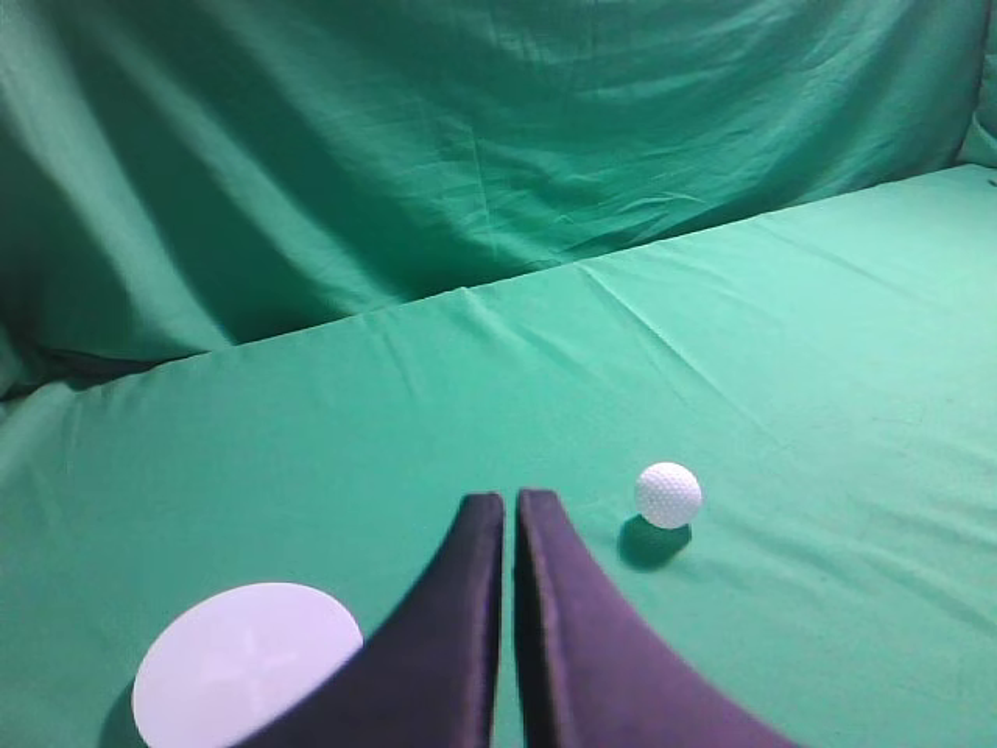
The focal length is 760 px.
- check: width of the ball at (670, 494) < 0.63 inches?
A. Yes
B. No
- B. No
